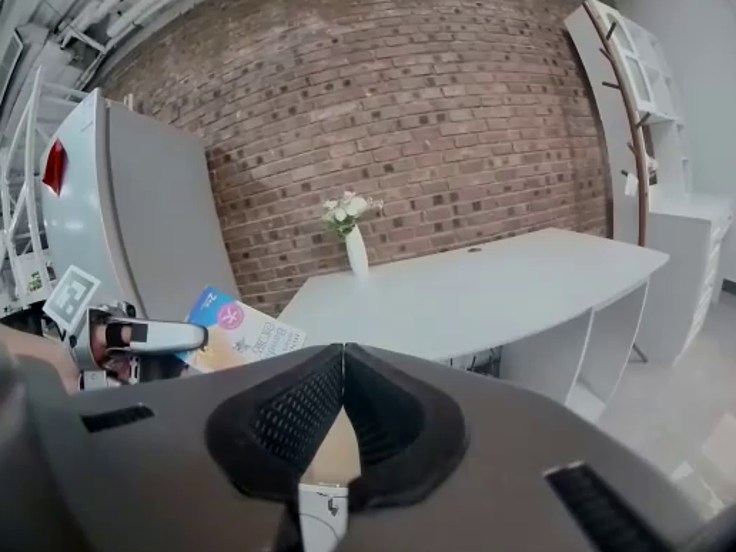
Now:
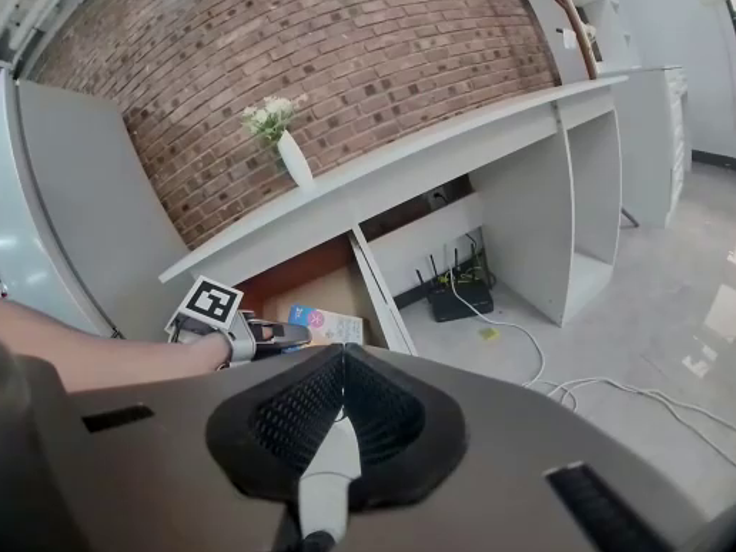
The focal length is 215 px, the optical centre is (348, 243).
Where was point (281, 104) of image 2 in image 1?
[358, 206]
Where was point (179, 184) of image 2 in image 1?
[245, 234]
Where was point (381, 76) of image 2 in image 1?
[451, 188]
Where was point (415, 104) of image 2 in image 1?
[475, 220]
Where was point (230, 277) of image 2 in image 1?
hidden
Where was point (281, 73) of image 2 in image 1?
[363, 165]
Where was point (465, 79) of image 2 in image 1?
[526, 201]
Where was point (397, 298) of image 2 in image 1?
hidden
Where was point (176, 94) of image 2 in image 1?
[261, 152]
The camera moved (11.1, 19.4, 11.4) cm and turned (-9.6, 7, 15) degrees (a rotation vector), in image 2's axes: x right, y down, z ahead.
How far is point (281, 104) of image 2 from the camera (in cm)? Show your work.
Same point in image 1: (358, 206)
Lens distortion: too large to triangulate
Estimated depth ≈ 59.9 cm
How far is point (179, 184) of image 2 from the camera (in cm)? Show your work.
Same point in image 1: (245, 234)
Lens distortion: too large to triangulate
Estimated depth ≈ 75.4 cm
